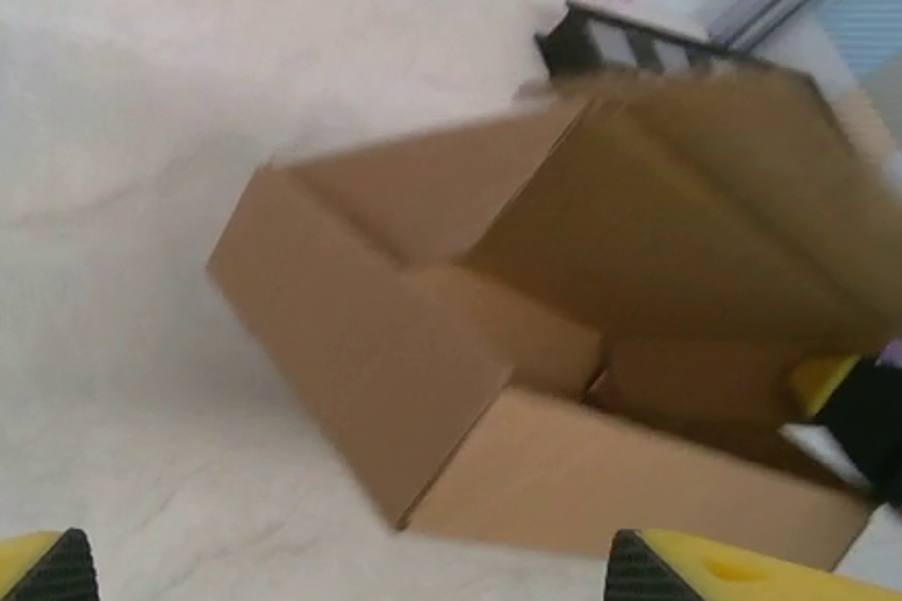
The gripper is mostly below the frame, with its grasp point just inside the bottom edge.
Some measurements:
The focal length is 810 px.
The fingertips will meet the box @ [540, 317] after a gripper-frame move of 10.8 cm right, 14.5 cm down and 31.5 cm forward.
